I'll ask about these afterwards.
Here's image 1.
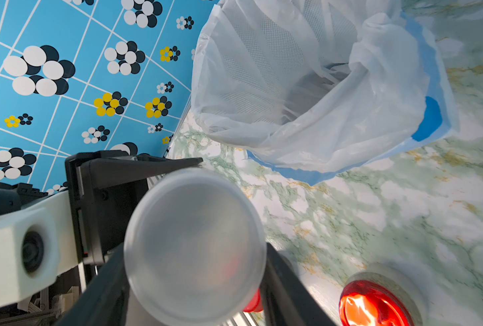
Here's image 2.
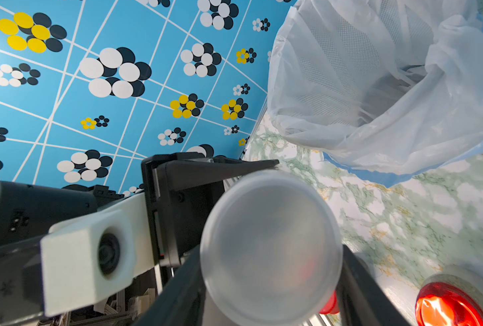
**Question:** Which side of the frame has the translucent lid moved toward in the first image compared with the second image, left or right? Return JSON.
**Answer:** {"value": "left"}

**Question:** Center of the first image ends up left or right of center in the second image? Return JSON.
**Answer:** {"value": "right"}

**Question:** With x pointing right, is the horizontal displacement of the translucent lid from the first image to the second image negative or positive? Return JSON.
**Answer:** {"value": "positive"}

